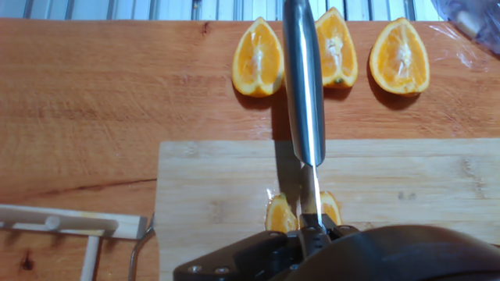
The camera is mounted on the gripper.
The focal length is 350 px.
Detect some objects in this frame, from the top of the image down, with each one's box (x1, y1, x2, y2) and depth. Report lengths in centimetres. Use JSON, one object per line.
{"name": "orange wedge", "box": [316, 7, 359, 88], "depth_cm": 32.2}
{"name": "orange wedge", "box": [232, 17, 284, 98], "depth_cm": 32.2}
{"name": "orange wedge", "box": [370, 18, 430, 96], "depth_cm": 32.5}
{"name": "wooden cutting board", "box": [155, 138, 500, 280], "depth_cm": 30.9}
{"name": "orange wedge", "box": [266, 193, 298, 233], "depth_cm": 27.7}

